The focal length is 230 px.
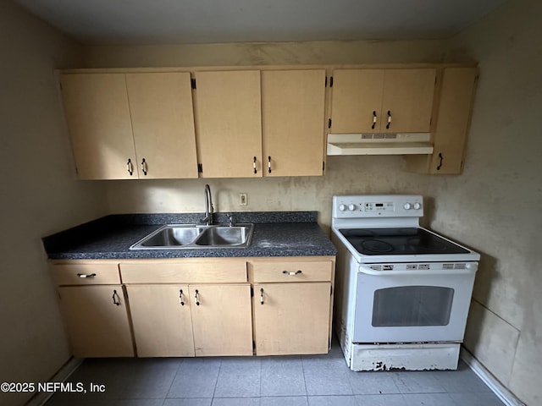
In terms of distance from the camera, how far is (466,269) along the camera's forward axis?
56.2 inches

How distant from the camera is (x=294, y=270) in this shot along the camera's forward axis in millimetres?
1536

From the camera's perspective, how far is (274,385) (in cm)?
153

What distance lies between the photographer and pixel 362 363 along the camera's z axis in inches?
62.5

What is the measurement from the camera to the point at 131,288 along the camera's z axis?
5.08 ft

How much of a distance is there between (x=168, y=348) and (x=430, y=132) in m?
2.46

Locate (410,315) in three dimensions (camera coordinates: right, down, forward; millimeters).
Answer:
(945, 767, 1543)

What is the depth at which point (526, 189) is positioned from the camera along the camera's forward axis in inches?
50.1

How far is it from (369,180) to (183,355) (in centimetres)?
204

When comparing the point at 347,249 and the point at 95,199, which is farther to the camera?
the point at 95,199

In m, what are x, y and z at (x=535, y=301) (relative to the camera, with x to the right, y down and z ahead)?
(1.44, 0.54, 1.24)

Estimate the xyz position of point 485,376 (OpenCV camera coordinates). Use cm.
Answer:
(143, 116, 152)

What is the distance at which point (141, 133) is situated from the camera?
1.65 m

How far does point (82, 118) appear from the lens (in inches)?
64.4

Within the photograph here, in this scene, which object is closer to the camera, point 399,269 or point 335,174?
point 399,269

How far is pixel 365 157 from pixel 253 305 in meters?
1.52

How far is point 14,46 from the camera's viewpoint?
1327mm

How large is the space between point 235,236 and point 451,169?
5.82 feet

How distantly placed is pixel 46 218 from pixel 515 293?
2965 mm

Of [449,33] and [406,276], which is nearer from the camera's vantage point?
[406,276]

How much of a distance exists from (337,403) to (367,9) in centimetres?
246
